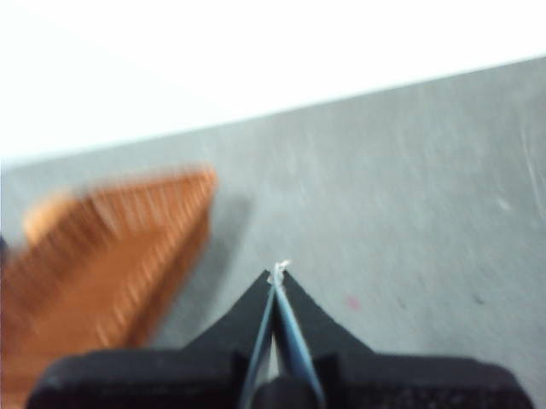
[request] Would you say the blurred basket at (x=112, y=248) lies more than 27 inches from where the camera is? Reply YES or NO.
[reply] NO
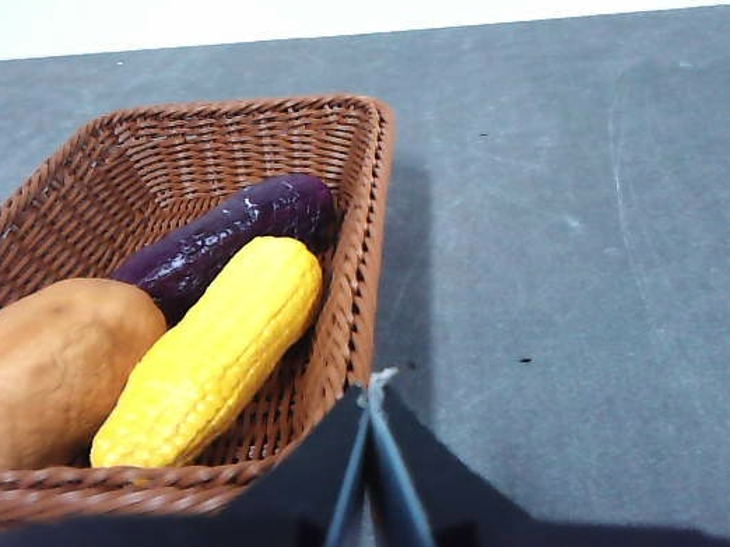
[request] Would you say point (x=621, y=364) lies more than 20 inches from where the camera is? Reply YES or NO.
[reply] NO
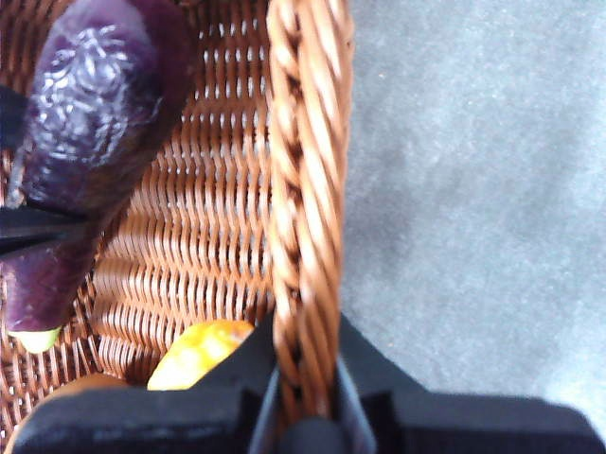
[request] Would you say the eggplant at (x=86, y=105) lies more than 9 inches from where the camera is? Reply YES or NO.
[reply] NO
